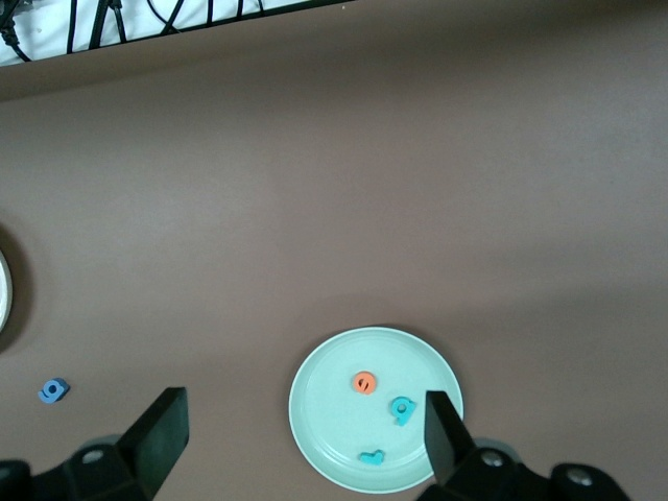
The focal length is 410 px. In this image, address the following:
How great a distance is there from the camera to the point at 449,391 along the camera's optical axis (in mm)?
461

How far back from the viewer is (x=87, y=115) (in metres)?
0.483

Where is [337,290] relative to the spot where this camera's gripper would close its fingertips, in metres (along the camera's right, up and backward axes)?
(0.012, 0.015, -0.312)

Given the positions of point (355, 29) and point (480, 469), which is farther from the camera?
point (355, 29)

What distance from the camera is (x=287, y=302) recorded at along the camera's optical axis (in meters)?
0.481

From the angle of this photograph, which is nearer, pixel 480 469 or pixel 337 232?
pixel 480 469

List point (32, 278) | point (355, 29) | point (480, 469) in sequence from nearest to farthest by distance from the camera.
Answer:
1. point (480, 469)
2. point (355, 29)
3. point (32, 278)

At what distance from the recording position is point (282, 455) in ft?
1.628

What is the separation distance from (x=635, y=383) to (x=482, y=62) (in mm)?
405

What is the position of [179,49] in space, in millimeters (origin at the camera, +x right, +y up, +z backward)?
(-185, 238, -470)

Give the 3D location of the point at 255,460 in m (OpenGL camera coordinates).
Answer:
(-0.101, -0.260, -0.499)

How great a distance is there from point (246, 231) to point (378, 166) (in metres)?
0.171

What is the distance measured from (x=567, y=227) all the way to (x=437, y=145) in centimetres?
17.2

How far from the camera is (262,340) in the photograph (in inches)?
19.17

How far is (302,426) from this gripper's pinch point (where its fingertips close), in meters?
0.347

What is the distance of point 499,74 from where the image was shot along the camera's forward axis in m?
0.446

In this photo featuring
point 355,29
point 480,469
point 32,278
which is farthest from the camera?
point 32,278

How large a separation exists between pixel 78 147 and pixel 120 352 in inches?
10.09

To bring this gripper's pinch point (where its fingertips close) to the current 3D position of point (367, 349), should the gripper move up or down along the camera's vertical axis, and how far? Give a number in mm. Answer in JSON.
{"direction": "down", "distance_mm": 54}

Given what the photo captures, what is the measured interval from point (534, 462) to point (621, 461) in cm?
9.7

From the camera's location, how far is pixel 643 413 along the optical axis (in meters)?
0.460

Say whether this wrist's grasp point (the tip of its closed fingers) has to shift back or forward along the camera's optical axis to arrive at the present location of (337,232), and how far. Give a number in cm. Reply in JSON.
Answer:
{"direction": "forward", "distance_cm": 30.7}

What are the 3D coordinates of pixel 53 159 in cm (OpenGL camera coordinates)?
(-34.6, 11.4, -49.0)

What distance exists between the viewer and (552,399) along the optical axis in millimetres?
466

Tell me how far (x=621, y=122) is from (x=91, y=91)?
612 millimetres

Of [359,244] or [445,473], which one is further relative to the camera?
[359,244]

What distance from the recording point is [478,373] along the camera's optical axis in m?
0.470
